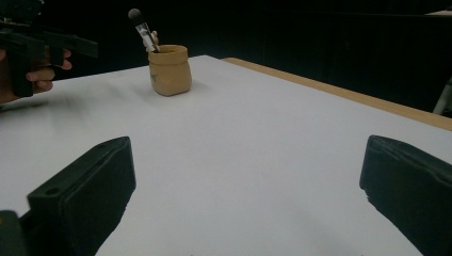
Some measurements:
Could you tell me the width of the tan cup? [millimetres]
69 mm

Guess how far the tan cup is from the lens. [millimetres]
397 mm

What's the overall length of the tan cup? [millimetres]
97 mm

